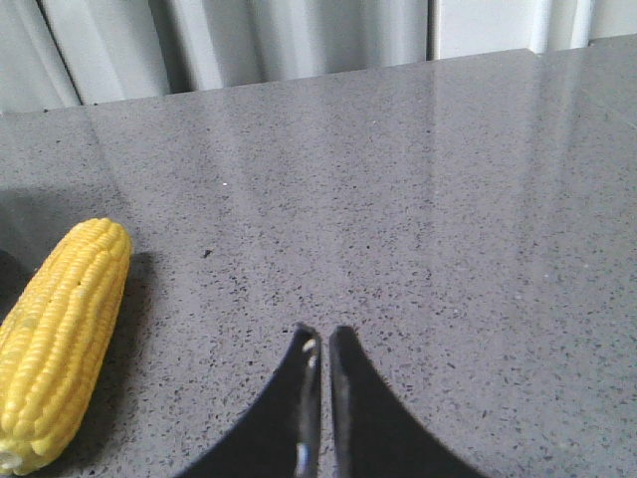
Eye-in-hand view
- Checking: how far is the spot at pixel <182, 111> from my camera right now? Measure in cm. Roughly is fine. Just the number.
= 57
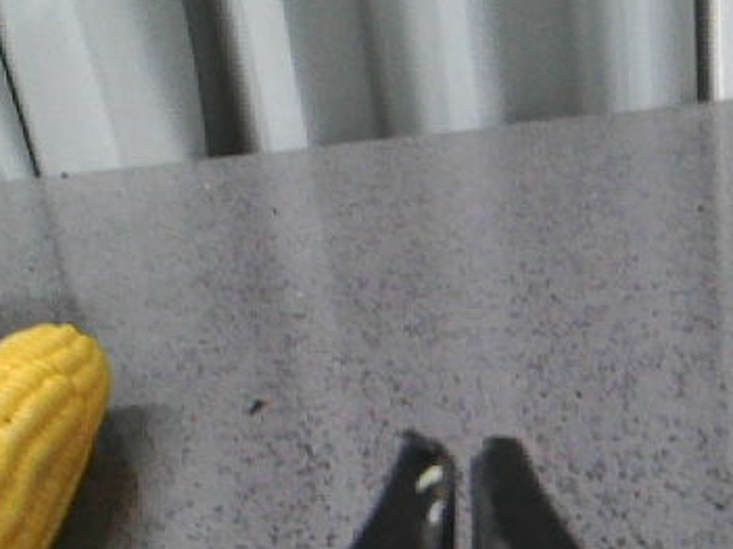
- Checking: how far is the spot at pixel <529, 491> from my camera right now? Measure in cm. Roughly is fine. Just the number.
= 10
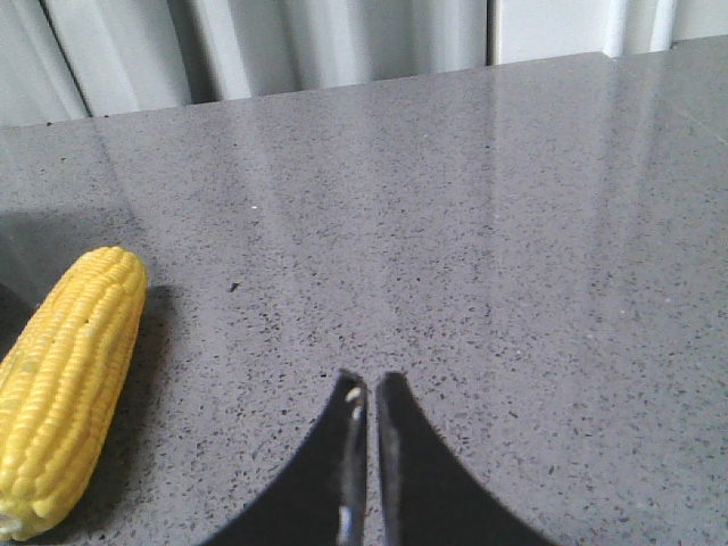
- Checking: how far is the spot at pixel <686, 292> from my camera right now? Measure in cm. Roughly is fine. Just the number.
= 29
